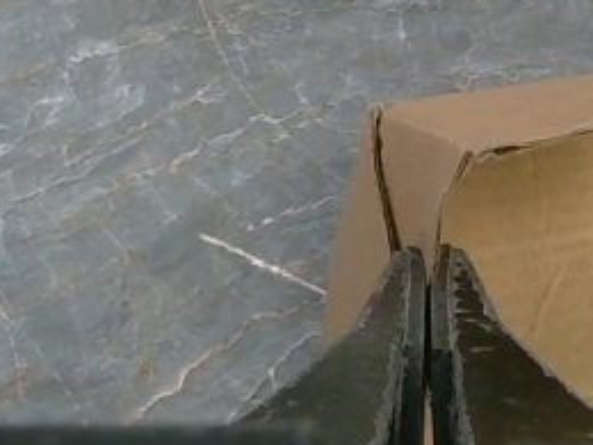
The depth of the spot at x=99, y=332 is 0.349 metres.
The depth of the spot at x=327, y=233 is 0.362 metres.
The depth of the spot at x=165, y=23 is 0.396 metres.
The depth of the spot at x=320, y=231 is 0.362 metres.
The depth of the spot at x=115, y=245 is 0.361 metres.
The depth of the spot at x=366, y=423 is 0.081 metres.
